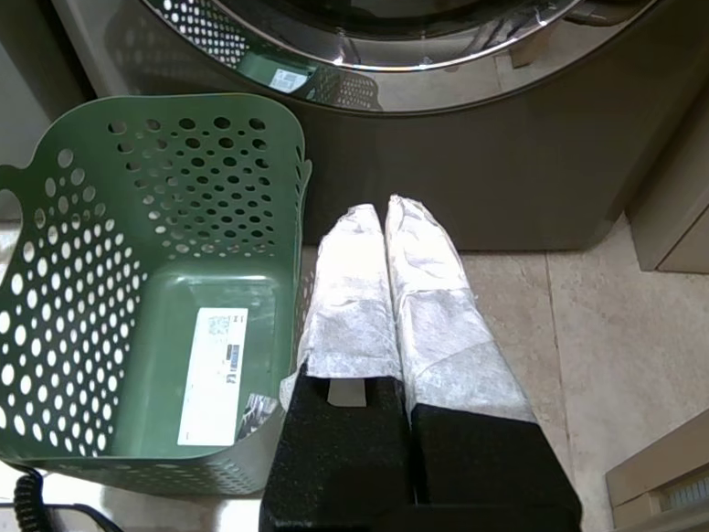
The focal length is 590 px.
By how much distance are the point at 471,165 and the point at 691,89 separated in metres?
0.235

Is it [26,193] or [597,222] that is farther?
[597,222]

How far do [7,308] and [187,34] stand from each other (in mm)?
304

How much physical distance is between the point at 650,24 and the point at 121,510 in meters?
0.761

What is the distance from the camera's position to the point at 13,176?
0.533 meters

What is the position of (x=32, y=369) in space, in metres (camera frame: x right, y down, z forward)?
(-0.311, 0.100, 0.563)

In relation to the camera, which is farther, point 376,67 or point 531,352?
point 531,352

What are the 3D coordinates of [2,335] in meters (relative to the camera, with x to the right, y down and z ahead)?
(-0.316, 0.062, 0.521)

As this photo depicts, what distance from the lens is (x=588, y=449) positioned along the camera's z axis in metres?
0.737

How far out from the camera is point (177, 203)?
2.460 ft

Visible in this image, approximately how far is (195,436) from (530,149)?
1.738ft

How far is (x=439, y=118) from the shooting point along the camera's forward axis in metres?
0.630

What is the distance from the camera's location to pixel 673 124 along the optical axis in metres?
0.658

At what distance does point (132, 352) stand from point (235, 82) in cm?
39.1

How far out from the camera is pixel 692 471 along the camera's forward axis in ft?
1.725

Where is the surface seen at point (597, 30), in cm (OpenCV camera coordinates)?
(21.5, -21.0, 52.2)

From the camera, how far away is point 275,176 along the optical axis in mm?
703

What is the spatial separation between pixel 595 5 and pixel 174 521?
2.280ft

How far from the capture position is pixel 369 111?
2.015ft

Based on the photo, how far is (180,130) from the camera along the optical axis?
2.138 ft

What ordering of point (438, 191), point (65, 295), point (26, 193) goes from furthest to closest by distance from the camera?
point (438, 191)
point (65, 295)
point (26, 193)

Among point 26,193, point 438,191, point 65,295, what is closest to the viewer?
point 26,193

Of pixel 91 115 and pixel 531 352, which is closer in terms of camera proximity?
pixel 91 115
